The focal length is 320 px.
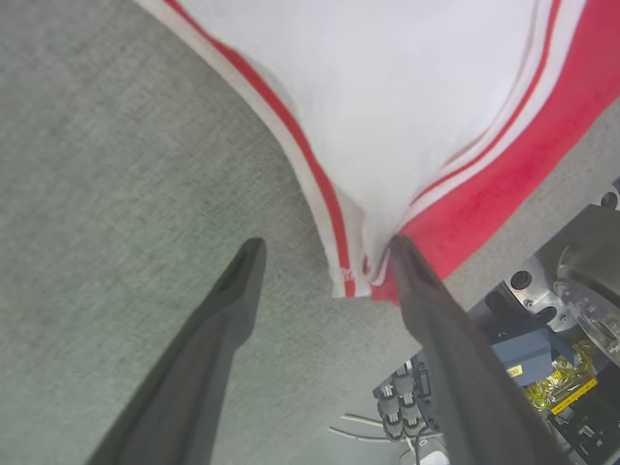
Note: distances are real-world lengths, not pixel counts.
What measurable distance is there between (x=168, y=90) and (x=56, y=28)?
33 mm

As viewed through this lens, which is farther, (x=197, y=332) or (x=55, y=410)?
(x=55, y=410)

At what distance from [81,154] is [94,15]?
39 mm

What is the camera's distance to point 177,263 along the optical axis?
118mm

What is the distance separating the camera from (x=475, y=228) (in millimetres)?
136

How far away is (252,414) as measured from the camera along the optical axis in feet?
0.503

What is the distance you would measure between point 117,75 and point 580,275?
1.435 ft

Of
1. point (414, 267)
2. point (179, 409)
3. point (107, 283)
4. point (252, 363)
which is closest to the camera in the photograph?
point (179, 409)

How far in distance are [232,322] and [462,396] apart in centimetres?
5.5

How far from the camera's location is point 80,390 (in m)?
0.135

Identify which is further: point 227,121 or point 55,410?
point 55,410

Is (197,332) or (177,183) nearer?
(197,332)

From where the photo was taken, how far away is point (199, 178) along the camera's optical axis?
0.108m

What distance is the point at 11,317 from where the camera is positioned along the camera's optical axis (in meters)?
0.120

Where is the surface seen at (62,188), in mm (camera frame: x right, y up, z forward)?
(-77, 14, 105)

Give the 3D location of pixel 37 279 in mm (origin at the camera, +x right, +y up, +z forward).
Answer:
(-92, -16, 115)

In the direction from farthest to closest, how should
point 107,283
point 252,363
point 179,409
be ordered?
point 252,363, point 107,283, point 179,409

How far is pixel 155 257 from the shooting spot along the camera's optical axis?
0.116 meters

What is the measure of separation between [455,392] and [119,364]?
0.127m

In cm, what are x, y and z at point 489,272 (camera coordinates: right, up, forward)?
(9.2, -2.1, 15.2)

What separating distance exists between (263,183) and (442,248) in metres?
0.082

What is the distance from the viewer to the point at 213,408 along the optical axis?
2.88 inches

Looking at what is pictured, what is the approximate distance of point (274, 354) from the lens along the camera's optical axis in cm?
14.1
